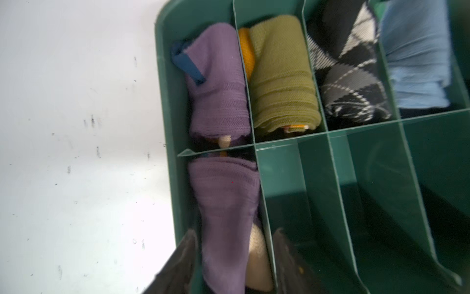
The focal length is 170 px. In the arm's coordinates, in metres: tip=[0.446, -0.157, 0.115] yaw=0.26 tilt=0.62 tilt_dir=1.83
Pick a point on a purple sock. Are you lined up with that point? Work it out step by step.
Purple sock: at (223, 203)
Where the gripper would land if it went straight down: (232, 229)
Offset right in the picture: about -0.006 m
Offset up in the picture: about 0.016 m
Picture right, in the arm's axes = (cos(yaw), sin(yaw)) = (cos(0.26), sin(0.26)) = (0.966, 0.257)
Picture up, in the arm's axes = (-sin(yaw), cos(yaw)) = (-0.257, 0.966)
Move = offset right * picture right + offset up * picture up = -0.006 * (0.966, 0.257) + 0.016 * (-0.257, 0.966) = (-0.010, 0.014) m
Goal = tip + move = (0.446, -0.157) + (-0.010, 0.014) = (0.436, -0.143) m
Length of the move = sqrt((-0.010)^2 + 0.014^2) = 0.017 m
Lined up (within 0.02 m)? 0.017 < 0.02, so yes
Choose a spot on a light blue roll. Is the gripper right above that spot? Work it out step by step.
Light blue roll: at (417, 58)
Where the gripper would land if it went straight down: (232, 229)
Offset right in the picture: about 0.145 m
Offset up in the picture: about 0.117 m
Picture right, in the arm's axes = (cos(yaw), sin(yaw)) = (cos(0.26), sin(0.26)) = (0.966, 0.257)
Picture up, in the arm's axes = (-sin(yaw), cos(yaw)) = (-0.257, 0.966)
Move = offset right * picture right + offset up * picture up = 0.145 * (0.966, 0.257) + 0.117 * (-0.257, 0.966) = (0.110, 0.150) m
Goal = tip + move = (0.446, -0.157) + (0.110, 0.150) = (0.556, -0.007) m
Length of the move = sqrt(0.110^2 + 0.150^2) = 0.186 m
Lined up (within 0.02 m)? 0.186 >= 0.02, so no
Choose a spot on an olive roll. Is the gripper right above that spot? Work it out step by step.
Olive roll: at (282, 76)
Where the gripper would land if it went straight down: (232, 229)
Offset right in the picture: about 0.038 m
Offset up in the picture: about 0.102 m
Picture right, in the arm's axes = (cos(yaw), sin(yaw)) = (cos(0.26), sin(0.26)) = (0.966, 0.257)
Picture up, in the arm's axes = (-sin(yaw), cos(yaw)) = (-0.257, 0.966)
Move = offset right * picture right + offset up * picture up = 0.038 * (0.966, 0.257) + 0.102 * (-0.257, 0.966) = (0.010, 0.108) m
Goal = tip + move = (0.446, -0.157) + (0.010, 0.108) = (0.456, -0.049) m
Length of the move = sqrt(0.010^2 + 0.108^2) = 0.108 m
Lined up (within 0.02 m)? 0.108 >= 0.02, so no
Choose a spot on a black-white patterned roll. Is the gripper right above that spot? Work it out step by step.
Black-white patterned roll: at (348, 71)
Where the gripper would land if it went straight down: (232, 229)
Offset right in the picture: about 0.085 m
Offset up in the picture: about 0.104 m
Picture right, in the arm's axes = (cos(yaw), sin(yaw)) = (cos(0.26), sin(0.26)) = (0.966, 0.257)
Picture up, in the arm's axes = (-sin(yaw), cos(yaw)) = (-0.257, 0.966)
Move = offset right * picture right + offset up * picture up = 0.085 * (0.966, 0.257) + 0.104 * (-0.257, 0.966) = (0.055, 0.122) m
Goal = tip + move = (0.446, -0.157) + (0.055, 0.122) = (0.501, -0.035) m
Length of the move = sqrt(0.055^2 + 0.122^2) = 0.134 m
Lined up (within 0.02 m)? 0.134 >= 0.02, so no
